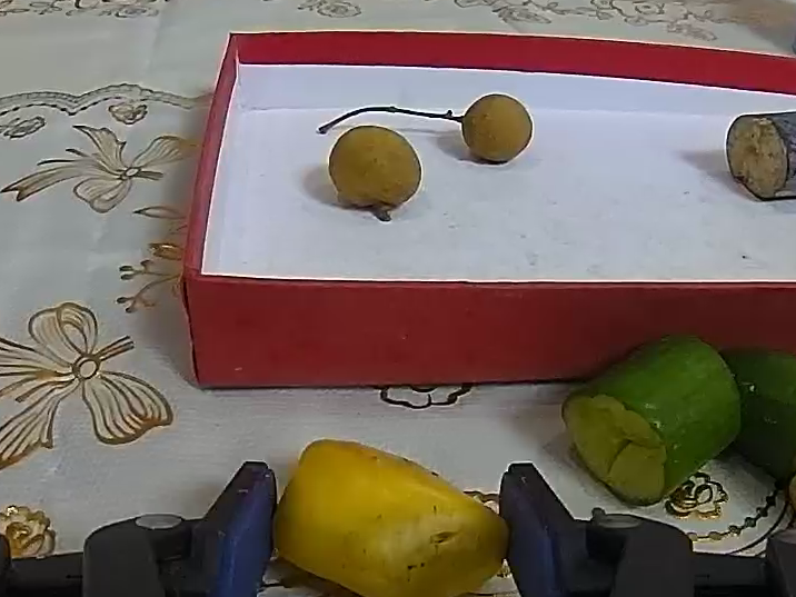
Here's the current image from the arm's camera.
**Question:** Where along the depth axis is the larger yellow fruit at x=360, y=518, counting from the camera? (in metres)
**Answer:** Depth: 0.140m.

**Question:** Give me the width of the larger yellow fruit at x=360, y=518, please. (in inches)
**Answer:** I'd estimate 1.0in.

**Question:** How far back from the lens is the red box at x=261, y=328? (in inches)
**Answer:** Maybe 7.9in.

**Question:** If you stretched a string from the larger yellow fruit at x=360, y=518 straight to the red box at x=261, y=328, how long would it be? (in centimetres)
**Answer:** Roughly 7.2cm.

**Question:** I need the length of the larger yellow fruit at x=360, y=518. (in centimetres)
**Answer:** Best guess, 4.0cm.

